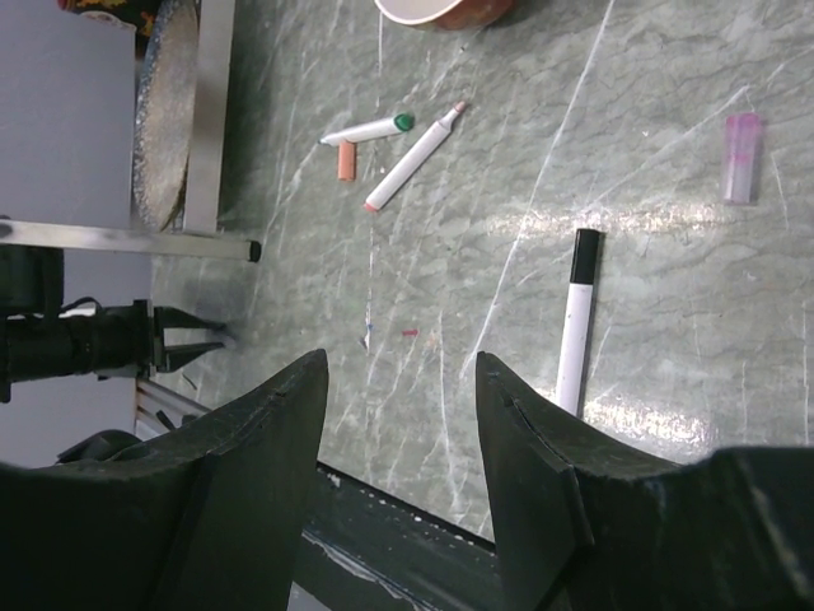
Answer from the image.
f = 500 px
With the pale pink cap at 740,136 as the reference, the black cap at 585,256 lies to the left in the picture.
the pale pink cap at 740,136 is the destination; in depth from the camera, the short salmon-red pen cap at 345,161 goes closer
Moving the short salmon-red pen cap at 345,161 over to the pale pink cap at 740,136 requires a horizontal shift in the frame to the right.
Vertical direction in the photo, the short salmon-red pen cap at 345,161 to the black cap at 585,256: down.
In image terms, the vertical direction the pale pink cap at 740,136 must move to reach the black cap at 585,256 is down.
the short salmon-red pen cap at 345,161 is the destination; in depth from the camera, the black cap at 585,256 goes farther
